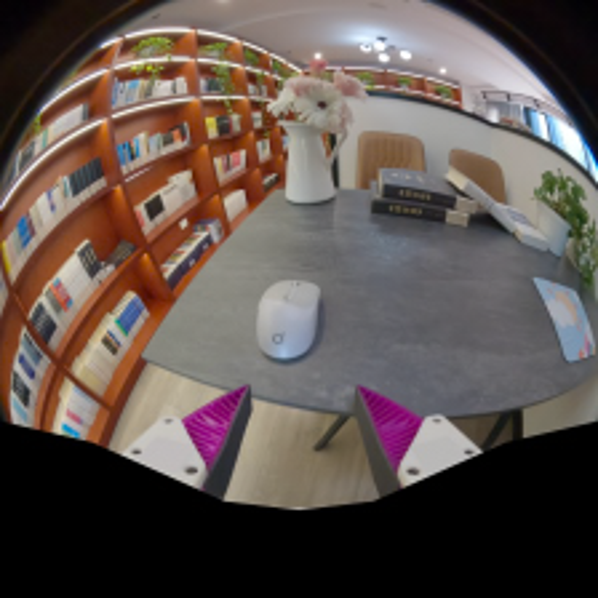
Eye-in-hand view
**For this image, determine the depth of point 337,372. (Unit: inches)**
8.6 inches

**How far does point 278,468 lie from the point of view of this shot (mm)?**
740 millimetres

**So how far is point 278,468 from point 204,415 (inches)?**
34.8 inches

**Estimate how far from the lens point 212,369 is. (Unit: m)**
0.234 metres

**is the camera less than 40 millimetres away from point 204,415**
No

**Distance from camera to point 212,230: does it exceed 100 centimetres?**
Yes

